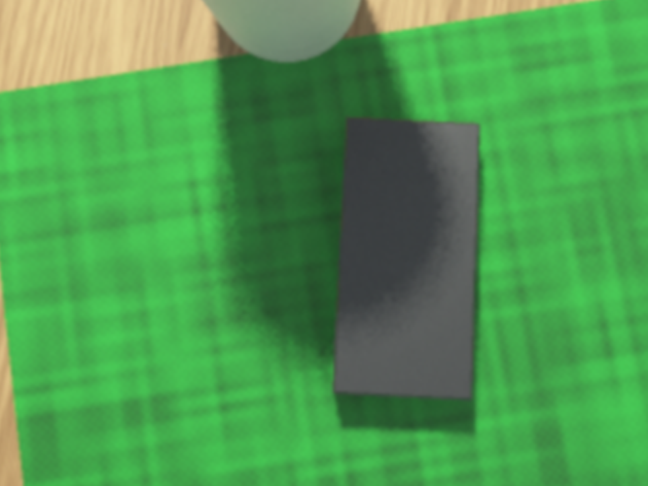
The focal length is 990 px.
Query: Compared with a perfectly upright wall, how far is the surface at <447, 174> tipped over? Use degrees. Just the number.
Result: 90
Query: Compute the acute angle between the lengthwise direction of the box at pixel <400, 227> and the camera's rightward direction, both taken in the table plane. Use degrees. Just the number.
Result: 87
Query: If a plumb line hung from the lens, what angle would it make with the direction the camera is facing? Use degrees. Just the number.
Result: 6
